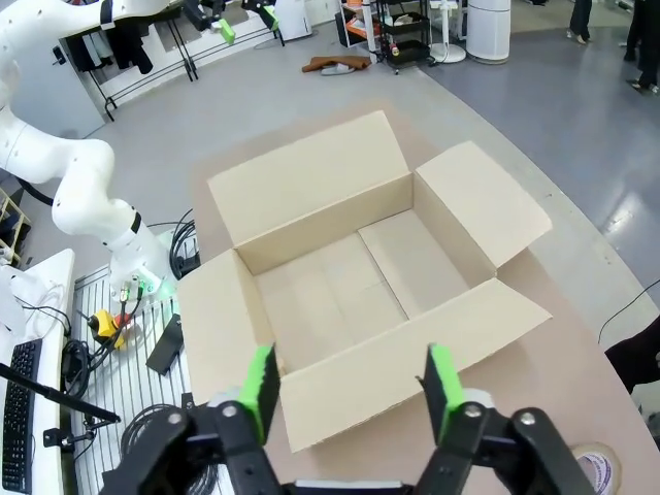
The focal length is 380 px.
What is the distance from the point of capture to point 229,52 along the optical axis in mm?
3556

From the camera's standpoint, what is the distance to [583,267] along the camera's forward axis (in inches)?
53.52

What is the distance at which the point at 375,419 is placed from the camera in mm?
508

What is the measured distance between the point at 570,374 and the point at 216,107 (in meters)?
3.048

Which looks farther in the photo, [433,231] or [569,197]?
[569,197]

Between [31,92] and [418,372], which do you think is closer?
[418,372]

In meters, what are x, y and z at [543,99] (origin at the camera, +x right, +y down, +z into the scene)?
(1.493, -1.060, 2.040)

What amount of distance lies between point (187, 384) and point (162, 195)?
1.830 m

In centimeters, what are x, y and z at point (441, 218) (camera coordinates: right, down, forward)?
(20.1, -6.6, 60.0)

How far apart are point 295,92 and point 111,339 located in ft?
7.720

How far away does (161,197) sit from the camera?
2.294m

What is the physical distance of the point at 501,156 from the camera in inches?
72.34

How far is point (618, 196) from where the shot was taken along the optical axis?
1480 mm

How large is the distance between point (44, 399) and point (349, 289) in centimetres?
86.3

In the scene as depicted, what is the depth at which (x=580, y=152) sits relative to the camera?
1.707m

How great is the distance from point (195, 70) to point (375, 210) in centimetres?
363.0

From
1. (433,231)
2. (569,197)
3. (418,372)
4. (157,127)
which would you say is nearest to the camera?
(418,372)

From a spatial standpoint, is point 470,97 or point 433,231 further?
point 470,97

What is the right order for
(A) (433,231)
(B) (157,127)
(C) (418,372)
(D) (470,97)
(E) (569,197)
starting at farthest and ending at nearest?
(B) (157,127)
(D) (470,97)
(E) (569,197)
(A) (433,231)
(C) (418,372)

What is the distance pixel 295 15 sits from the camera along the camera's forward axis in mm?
3151

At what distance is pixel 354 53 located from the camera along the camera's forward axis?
284.6cm

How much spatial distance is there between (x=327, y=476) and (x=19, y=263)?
9.989 feet

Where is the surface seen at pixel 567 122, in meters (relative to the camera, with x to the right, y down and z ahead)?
(1.530, -0.841, 1.862)
